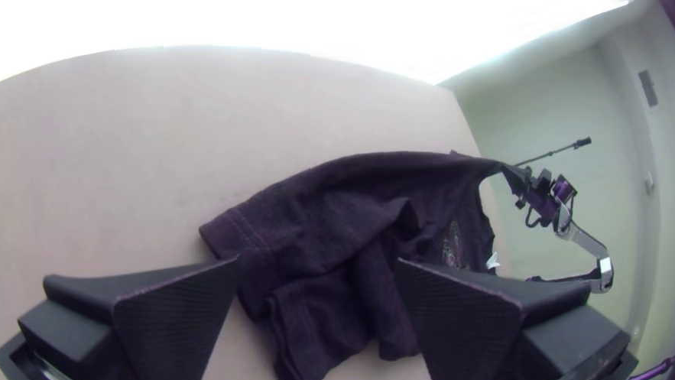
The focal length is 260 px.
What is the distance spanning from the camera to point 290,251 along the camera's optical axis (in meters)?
0.177

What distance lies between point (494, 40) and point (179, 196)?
1067 mm

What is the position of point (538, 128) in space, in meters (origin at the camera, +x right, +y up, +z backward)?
(1.219, 0.380, -1.218)

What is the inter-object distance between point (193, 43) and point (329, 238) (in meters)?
0.214

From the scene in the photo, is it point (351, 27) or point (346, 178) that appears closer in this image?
point (346, 178)

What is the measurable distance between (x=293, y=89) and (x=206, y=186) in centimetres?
14.4

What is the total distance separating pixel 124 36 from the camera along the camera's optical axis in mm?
138

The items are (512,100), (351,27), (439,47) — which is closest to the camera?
(351,27)

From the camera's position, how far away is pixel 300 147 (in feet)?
0.792

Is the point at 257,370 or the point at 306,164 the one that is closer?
the point at 257,370

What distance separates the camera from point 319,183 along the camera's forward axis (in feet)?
0.703

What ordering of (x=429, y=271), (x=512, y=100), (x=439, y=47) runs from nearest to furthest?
1. (x=429, y=271)
2. (x=439, y=47)
3. (x=512, y=100)

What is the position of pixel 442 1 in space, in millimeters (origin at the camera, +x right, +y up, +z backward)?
(233, 405, -427)

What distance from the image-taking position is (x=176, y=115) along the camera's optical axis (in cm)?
16.2

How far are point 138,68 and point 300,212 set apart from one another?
175 millimetres

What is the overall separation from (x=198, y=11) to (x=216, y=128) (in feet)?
0.497

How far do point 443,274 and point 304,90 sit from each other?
246mm

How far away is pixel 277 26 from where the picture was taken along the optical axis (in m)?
0.350

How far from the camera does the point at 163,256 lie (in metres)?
0.133

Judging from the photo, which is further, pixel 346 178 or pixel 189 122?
pixel 346 178

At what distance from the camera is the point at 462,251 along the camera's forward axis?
457 millimetres

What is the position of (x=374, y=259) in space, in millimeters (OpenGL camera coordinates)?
(32, -59, -218)

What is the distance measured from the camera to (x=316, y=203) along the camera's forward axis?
212mm
